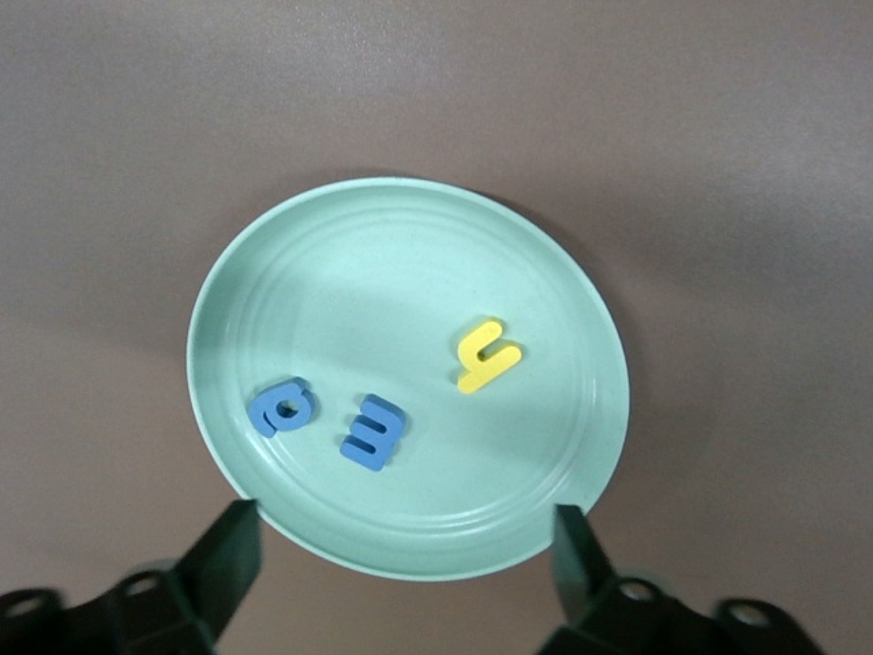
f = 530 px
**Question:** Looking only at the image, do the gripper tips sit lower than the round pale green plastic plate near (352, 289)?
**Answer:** Yep.

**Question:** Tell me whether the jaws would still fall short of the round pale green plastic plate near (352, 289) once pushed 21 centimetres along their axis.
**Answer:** Nope.

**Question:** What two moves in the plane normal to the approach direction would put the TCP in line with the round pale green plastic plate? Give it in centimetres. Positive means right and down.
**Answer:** -3.0, -7.5

